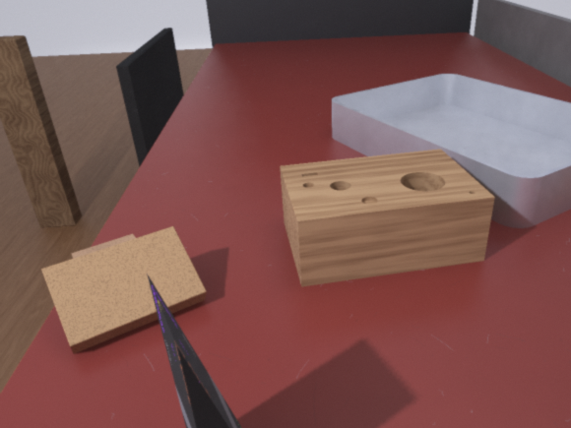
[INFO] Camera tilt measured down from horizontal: 29 deg
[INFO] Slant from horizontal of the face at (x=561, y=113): 90 deg
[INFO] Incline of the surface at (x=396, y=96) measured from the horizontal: 90 deg
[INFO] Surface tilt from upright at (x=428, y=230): 0 deg
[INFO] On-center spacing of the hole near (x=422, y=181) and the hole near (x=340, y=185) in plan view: 8.0 cm
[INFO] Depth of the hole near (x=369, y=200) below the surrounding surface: 0.4 cm
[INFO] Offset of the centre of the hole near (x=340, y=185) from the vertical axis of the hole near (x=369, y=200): 4.1 cm
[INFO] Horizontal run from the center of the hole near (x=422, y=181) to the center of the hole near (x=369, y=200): 6.6 cm
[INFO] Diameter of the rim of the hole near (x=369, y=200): 1.5 cm
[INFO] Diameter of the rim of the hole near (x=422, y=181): 4.3 cm
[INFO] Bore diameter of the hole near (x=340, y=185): 2.0 cm
